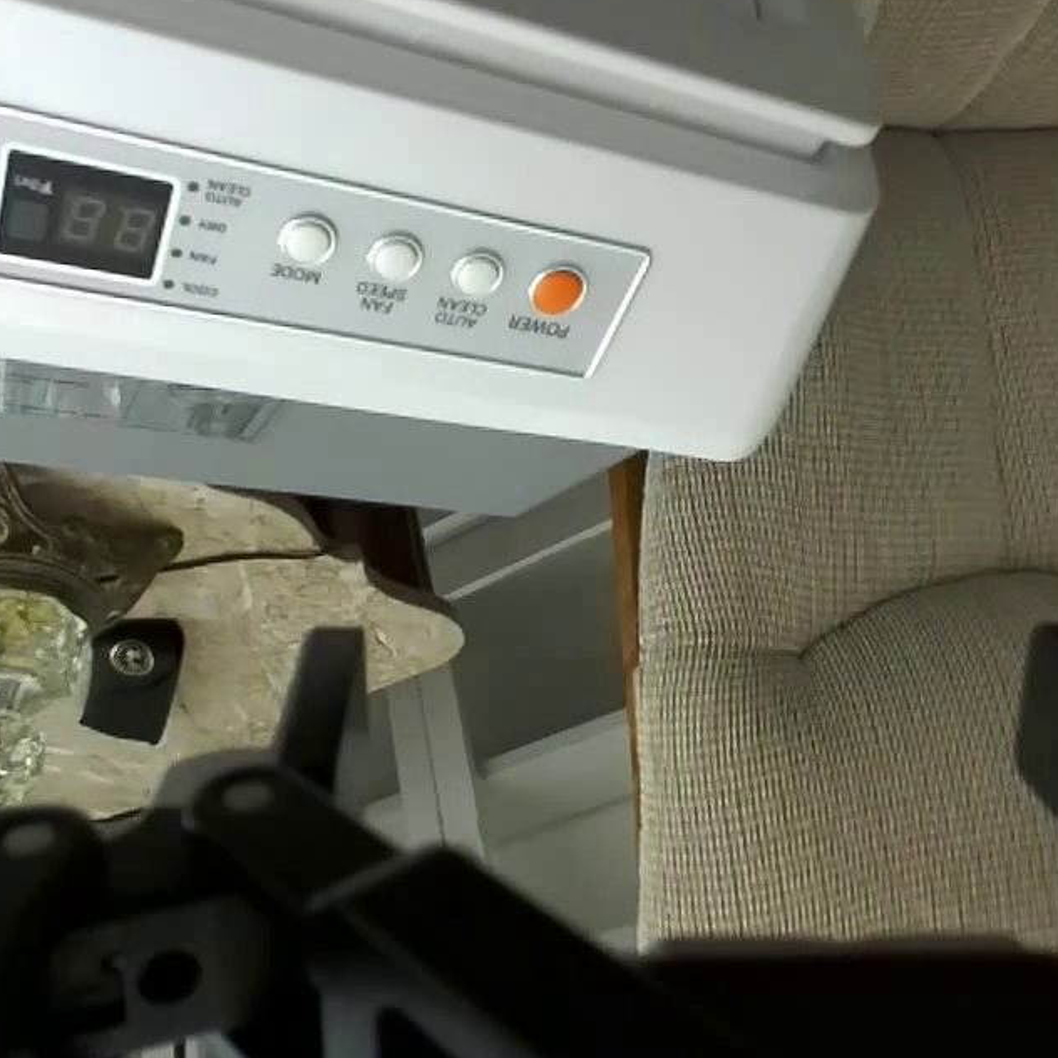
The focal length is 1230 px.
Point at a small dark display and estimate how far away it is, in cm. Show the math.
Pixel: (86, 211)
Edges: (2, 201), (165, 232)
Apparent size = sqrt((165 - 2)**2 + (232 - 201)**2) = 166 px
Real size ~ 3.9 cm
Depth = focal length * real size / apparent size = 1230 * 3.9 / 166 = 28.9 cm
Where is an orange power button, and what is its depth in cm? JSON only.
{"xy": [563, 287], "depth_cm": 36.1}
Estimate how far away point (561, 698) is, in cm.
167.9
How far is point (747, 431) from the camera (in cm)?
42.5
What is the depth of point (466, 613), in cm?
177.2
